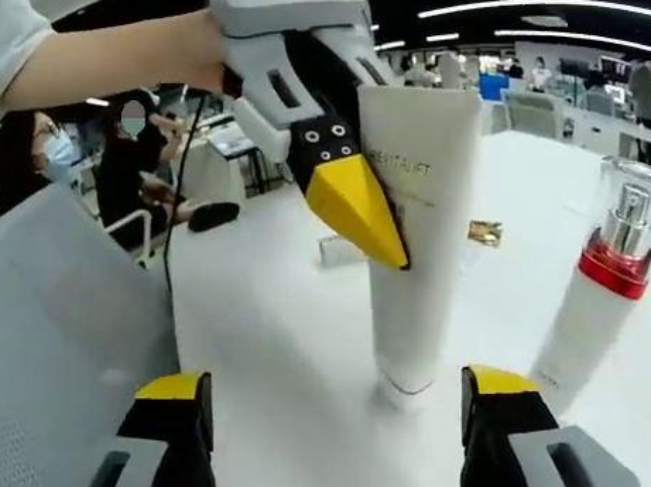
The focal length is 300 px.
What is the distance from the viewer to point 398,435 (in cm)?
16.1

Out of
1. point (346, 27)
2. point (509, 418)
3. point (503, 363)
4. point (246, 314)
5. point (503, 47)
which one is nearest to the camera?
point (509, 418)

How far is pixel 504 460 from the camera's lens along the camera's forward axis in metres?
0.05

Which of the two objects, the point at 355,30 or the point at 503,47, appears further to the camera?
the point at 503,47

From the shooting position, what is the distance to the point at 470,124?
0.07m

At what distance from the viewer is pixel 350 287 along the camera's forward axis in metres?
0.31

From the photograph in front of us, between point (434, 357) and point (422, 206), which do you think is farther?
point (434, 357)

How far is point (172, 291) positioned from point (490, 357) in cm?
36.3

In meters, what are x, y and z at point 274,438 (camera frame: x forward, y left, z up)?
(0.172, 0.036, -0.134)

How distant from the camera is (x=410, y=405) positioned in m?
0.17

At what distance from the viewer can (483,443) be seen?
0.06 metres

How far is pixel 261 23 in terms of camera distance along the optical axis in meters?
0.11

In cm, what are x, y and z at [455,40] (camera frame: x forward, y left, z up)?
(449.6, -252.1, 403.1)

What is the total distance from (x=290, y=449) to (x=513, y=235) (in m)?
0.35

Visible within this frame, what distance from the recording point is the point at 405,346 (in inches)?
5.43

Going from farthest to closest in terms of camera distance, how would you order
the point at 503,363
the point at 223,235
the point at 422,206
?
the point at 223,235
the point at 503,363
the point at 422,206

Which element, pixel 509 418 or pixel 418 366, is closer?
pixel 509 418

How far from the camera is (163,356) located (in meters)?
0.26

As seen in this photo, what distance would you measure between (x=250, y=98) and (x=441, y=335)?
13.7 centimetres

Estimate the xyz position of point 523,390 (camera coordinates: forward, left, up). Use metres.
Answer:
(0.073, -0.063, -0.048)

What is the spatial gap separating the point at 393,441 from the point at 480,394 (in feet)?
0.37

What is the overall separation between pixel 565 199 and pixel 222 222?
61.9 cm

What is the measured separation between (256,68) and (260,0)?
0.03 meters
